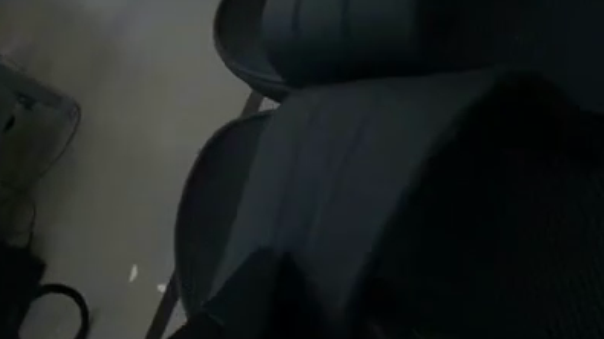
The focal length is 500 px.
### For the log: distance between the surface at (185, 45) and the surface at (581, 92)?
2.24 m

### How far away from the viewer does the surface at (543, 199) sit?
0.10 m

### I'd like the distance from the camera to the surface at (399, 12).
0.11 m

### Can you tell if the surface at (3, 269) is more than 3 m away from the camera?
No

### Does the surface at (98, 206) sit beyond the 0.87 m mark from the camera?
Yes

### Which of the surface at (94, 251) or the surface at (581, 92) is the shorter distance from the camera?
The surface at (581, 92)

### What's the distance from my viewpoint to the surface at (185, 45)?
2.20 m

